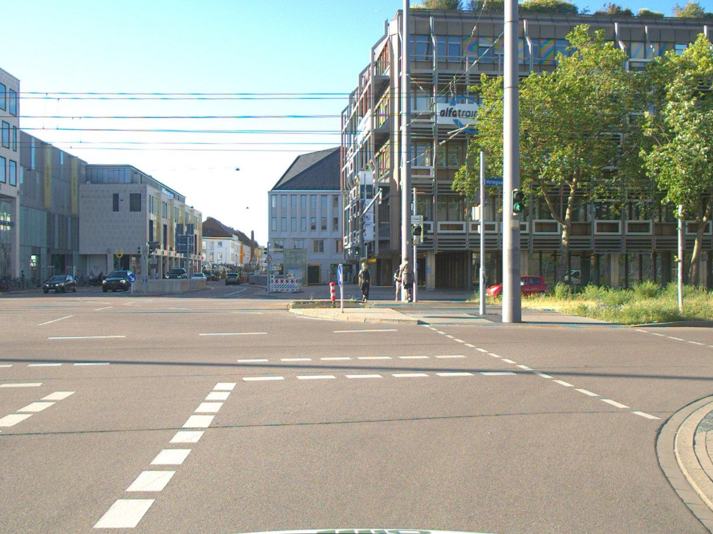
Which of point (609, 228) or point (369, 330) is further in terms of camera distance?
point (609, 228)

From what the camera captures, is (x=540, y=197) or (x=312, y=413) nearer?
(x=312, y=413)

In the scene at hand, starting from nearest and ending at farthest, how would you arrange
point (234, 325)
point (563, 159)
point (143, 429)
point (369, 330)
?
point (143, 429) < point (369, 330) < point (234, 325) < point (563, 159)

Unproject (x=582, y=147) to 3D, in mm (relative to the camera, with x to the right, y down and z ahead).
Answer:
(14492, -7344, 46644)

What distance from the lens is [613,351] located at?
43.4 feet

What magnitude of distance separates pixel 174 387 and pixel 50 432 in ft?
8.31

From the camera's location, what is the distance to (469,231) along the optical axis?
56.0m

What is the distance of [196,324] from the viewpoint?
17.2 meters

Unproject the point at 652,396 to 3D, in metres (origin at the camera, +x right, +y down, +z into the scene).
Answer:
(3.61, 1.51, 8.90)

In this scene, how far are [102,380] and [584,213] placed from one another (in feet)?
175

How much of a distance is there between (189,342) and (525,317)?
9.58m

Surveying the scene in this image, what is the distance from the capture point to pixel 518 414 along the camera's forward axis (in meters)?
7.59

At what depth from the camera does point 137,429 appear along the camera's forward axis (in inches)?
269

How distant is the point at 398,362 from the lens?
1137 cm

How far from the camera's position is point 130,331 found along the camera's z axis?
15.7 m

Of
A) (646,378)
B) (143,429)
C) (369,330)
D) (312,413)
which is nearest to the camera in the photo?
(143,429)

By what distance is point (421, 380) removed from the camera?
380 inches

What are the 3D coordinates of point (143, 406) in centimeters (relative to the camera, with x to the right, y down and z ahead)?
(-229, 144, 769)

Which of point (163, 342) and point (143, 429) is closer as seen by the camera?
point (143, 429)

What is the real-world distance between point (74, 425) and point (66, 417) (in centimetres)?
37

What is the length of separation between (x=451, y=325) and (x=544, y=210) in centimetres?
4859

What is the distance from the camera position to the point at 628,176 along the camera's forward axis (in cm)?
4733

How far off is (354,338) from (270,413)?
281 inches
